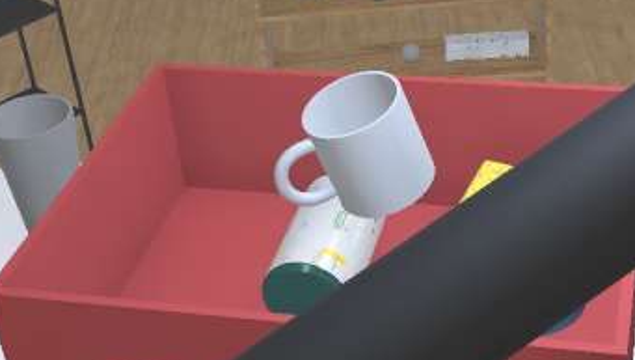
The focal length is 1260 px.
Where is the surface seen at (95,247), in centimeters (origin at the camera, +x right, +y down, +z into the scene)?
(-16.3, 4.9, 94.2)

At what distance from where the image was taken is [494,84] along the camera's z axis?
0.964 m

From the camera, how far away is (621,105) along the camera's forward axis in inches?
19.07

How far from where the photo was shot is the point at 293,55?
2863mm

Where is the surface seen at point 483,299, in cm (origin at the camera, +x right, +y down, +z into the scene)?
(6.1, 4.4, 46.2)

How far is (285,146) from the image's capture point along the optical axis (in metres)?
1.050

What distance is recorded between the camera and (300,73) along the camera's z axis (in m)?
1.008

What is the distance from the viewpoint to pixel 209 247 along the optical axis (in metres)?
1.026

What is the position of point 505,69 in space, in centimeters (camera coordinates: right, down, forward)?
(40.6, -23.7, 271.4)

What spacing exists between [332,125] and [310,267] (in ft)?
0.381

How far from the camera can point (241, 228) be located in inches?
41.07

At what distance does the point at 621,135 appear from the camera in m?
0.473

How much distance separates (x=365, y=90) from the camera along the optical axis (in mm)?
932
